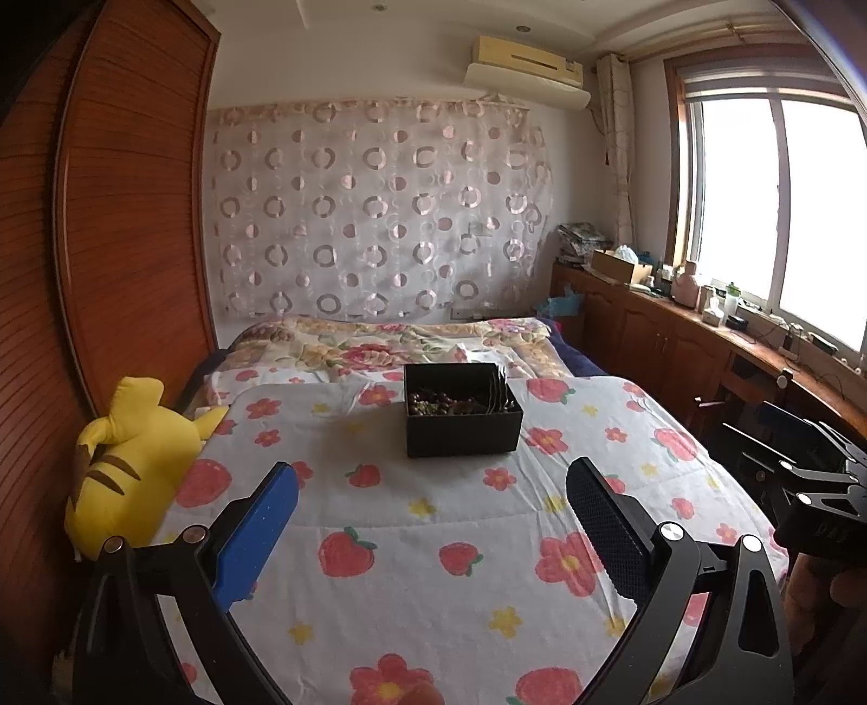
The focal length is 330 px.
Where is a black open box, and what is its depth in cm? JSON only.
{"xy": [462, 429], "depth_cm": 35.0}
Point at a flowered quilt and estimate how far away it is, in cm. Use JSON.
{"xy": [390, 342], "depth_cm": 136.2}
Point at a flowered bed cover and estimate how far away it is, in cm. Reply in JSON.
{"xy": [412, 521], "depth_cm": 28.5}
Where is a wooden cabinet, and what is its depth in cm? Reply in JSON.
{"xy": [678, 337], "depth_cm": 123.7}
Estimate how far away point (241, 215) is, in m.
1.714
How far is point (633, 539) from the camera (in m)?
0.064
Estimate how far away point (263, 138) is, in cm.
151.9
